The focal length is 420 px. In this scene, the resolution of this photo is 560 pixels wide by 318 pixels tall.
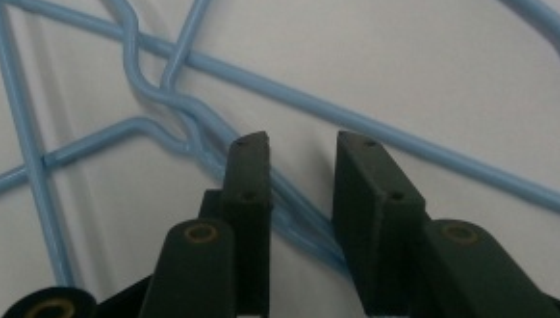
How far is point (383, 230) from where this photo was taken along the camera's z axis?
7.1cm

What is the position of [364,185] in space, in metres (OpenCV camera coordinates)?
(0.015, 0.005, 0.076)

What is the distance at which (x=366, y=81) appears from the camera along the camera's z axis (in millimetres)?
122

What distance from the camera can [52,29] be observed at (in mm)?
131

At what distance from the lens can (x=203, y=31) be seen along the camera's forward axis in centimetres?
12.8

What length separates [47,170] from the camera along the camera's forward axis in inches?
4.81

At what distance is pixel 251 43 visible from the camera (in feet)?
0.415

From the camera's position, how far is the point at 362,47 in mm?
124

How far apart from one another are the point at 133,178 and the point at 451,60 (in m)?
0.098

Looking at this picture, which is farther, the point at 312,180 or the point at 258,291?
the point at 312,180

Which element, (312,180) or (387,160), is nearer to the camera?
(387,160)

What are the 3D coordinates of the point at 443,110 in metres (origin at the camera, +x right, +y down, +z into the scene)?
(0.046, -0.014, 0.120)

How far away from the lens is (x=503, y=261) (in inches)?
2.52

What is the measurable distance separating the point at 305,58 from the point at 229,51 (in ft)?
0.075

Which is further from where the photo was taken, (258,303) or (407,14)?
(407,14)

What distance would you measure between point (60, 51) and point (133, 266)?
72 mm

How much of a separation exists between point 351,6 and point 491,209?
70mm

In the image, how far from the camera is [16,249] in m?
0.118

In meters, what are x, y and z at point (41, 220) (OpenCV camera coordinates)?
(-0.069, 0.018, 0.118)

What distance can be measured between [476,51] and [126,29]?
0.106 meters

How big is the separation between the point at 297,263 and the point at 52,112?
87 mm
